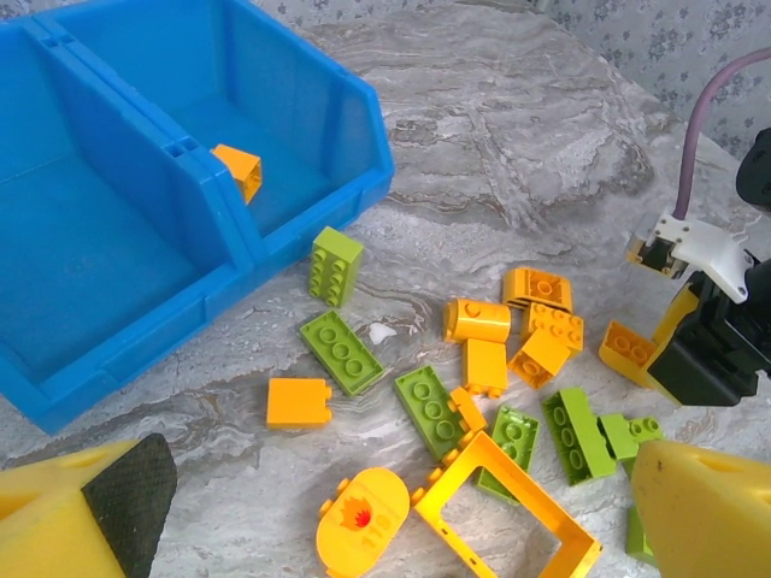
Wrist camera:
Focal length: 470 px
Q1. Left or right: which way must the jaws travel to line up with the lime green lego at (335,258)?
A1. left

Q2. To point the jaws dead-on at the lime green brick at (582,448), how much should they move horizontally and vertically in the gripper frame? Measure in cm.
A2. 12.9 cm to the right, then 16.8 cm down

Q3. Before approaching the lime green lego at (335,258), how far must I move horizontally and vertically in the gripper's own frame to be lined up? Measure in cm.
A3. 4.4 cm to the left, then 5.3 cm down

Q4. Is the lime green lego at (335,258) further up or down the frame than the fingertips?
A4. up

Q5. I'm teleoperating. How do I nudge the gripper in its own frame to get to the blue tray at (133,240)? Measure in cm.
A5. 21.0 cm to the left, then 5.4 cm down, then 28.3 cm forward

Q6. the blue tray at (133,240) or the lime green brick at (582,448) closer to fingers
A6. the lime green brick

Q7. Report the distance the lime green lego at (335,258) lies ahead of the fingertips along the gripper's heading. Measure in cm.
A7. 24.4 cm

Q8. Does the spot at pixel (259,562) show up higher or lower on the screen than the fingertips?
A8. lower

